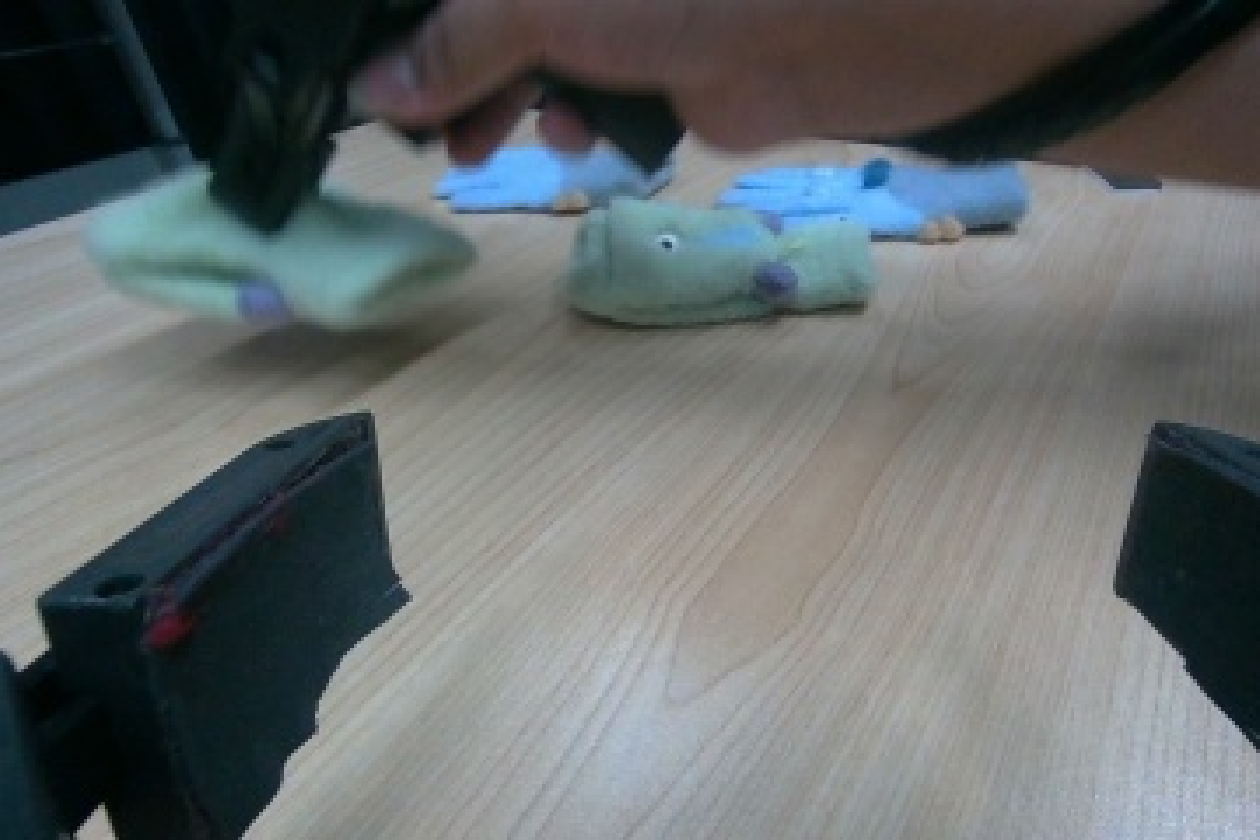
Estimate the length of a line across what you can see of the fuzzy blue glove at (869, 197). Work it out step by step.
Actual size ~ 13.5 cm
Edges: (730, 190), (1027, 206)
Size in the image = sqrt((1027 - 730)**2 + (206 - 190)**2) = 297 px
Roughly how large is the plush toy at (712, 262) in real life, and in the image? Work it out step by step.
Actual size ~ 11.0 cm
Edges: (572, 262), (869, 262)
Size in the image = 869 - 572 = 297 px
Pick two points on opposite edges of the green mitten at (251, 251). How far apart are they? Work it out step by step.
Actual size ~ 11.3 cm
Edges: (94, 222), (438, 287)
Size in the image = sqrt((438 - 94)**2 + (287 - 222)**2) = 350 px
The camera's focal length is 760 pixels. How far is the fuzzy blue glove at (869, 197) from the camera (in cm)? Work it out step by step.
Depth = focal length * actual size / size in the image = 760 * 13.5 / 297 = 34.5 cm
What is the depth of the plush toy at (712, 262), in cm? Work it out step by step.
Depth = focal length * actual size / size in the image = 760 * 11.0 / 297 = 28.1 cm
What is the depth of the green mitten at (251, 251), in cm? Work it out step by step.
Depth = focal length * actual size / size in the image = 760 * 11.3 / 350 = 24.5 cm
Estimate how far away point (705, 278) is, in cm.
27.1
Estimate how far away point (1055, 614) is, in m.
0.162
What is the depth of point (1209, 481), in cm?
7.8
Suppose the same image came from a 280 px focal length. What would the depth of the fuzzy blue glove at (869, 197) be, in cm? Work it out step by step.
Depth = focal length * actual size / size in the image = 280 * 13.5 / 297 = 12.7 cm
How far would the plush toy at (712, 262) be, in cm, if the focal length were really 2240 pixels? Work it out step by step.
Depth = focal length * actual size / size in the image = 2240 * 11.0 / 297 = 83.0 cm
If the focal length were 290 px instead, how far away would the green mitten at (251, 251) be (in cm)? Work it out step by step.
Depth = focal length * actual size / size in the image = 290 * 11.3 / 350 = 9.4 cm
